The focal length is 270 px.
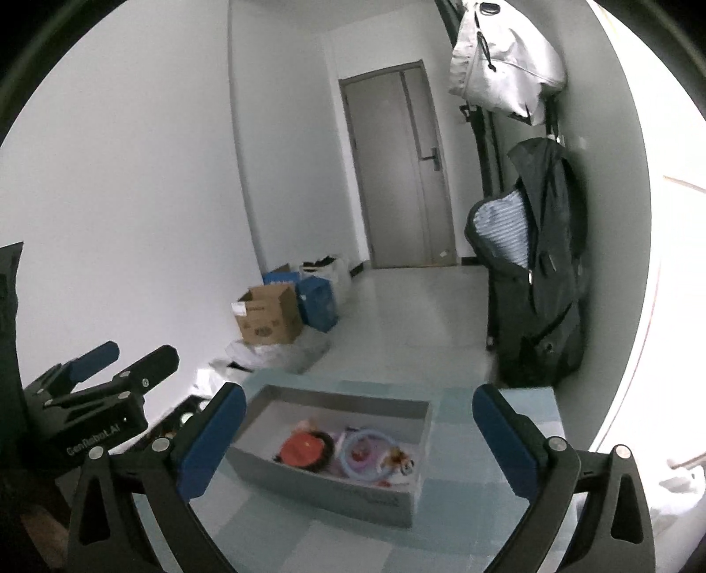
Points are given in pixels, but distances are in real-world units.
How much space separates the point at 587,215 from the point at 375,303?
59.39 inches

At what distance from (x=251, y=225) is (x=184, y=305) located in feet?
1.910

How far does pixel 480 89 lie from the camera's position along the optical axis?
1.036 ft

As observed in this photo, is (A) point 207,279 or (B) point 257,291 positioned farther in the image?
(B) point 257,291

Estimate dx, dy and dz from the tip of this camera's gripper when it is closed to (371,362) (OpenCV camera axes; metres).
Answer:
(0.045, 0.208, 1.035)

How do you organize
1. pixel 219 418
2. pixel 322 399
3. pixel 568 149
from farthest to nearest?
pixel 568 149 > pixel 322 399 > pixel 219 418

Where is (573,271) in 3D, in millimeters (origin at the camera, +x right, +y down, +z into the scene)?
(338, -55, 334)

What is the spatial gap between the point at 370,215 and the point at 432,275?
2.754 feet

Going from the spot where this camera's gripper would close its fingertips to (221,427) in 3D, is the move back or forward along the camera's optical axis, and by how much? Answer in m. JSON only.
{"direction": "back", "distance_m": 0.053}

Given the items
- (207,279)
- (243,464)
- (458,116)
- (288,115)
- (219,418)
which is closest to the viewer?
(219,418)

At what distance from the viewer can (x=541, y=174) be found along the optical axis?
0.333m

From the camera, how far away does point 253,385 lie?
384mm

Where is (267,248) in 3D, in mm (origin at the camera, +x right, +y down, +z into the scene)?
(-528, -321, 1454)

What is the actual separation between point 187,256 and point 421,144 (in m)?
2.045

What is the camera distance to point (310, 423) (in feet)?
0.909

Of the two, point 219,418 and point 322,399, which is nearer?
point 219,418

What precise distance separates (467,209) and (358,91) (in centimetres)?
154.2

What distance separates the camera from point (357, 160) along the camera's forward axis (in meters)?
2.296

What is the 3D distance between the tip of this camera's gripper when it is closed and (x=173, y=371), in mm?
120

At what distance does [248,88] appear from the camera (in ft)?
3.715

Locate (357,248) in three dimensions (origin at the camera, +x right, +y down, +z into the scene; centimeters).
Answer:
(-3.3, -54.9, 257.3)

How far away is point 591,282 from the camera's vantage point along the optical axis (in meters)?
0.332

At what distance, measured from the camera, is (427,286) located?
197.7 cm

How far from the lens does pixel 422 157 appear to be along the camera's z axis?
2.086m

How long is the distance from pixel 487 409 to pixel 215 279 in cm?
125.0

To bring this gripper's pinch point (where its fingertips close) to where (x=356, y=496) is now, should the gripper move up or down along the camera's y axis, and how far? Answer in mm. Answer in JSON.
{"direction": "down", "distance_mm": 96}

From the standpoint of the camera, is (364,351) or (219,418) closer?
(219,418)
